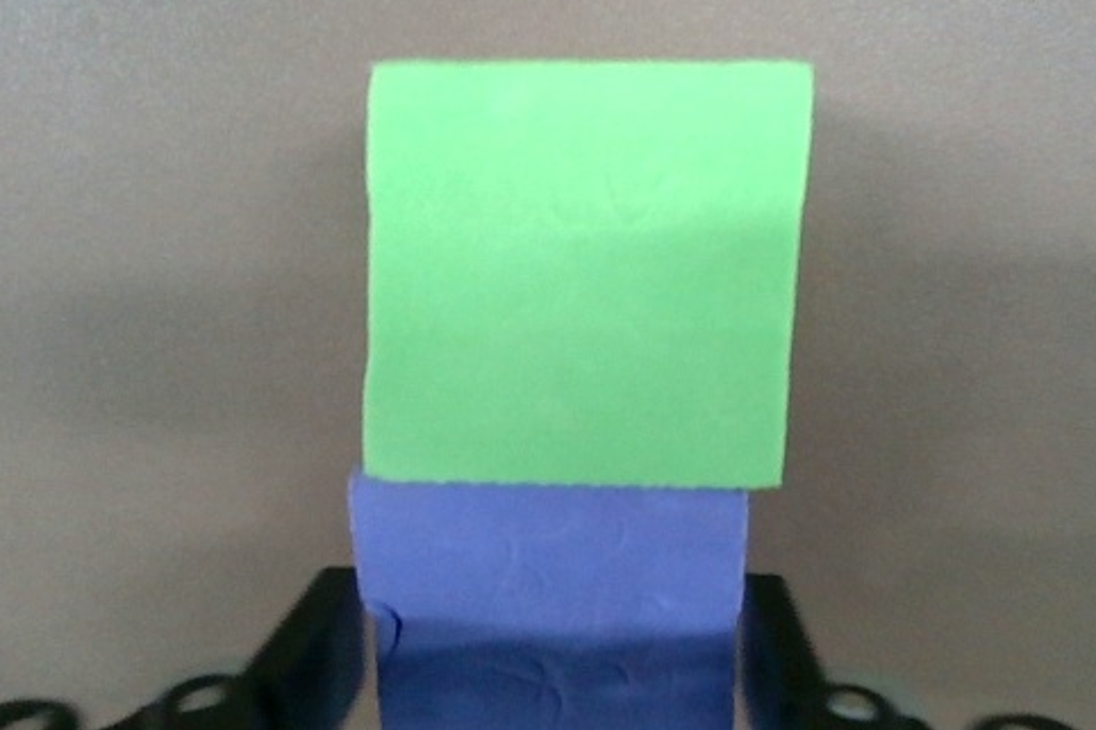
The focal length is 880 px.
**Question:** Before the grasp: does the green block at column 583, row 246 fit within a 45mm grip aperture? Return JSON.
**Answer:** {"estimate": false}

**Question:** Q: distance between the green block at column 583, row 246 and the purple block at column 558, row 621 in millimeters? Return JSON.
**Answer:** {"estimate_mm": 59}

